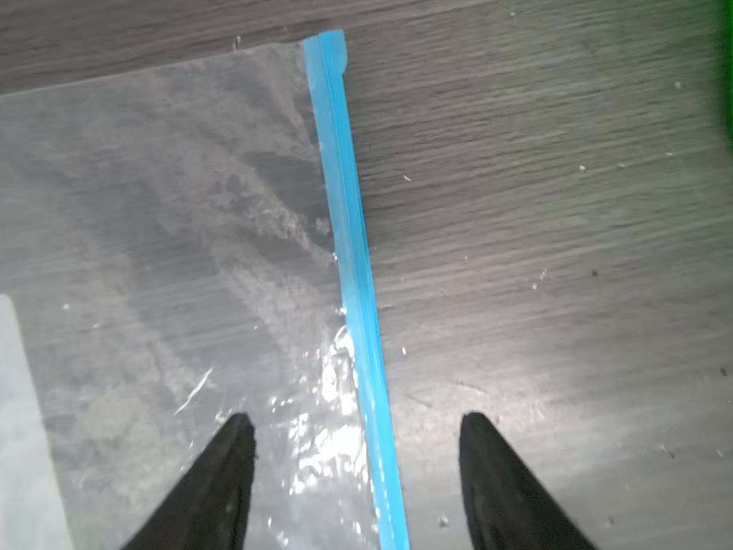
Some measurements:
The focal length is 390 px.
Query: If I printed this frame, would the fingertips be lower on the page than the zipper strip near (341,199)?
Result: yes
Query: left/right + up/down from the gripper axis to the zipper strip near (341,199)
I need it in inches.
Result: left: 0.1 inches and up: 1.3 inches
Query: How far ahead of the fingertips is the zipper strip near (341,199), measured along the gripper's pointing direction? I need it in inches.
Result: 2.4 inches
